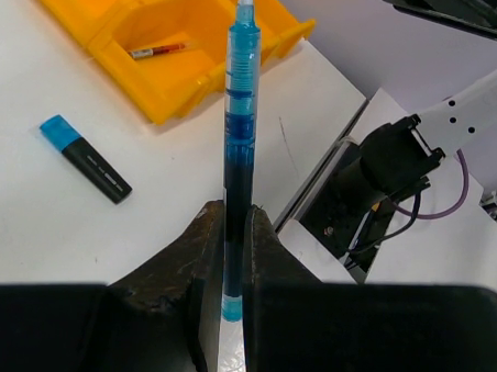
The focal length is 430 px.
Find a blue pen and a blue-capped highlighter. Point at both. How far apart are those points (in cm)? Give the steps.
Blue pen: pixel (244, 34), depth: about 11.7 cm
Blue-capped highlighter: pixel (56, 130), depth: about 41.4 cm
Gap across the image: about 18.7 cm
Depth gap = 41.4 - 11.7 = 29.7 cm
Distance = sqrt(gap across the image^2 + depth gap^2) = sqrt(18.7^2 + 29.7^2) = 35.1 cm
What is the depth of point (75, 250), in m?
0.38
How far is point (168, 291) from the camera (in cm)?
7.5
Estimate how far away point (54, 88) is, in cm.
45.2
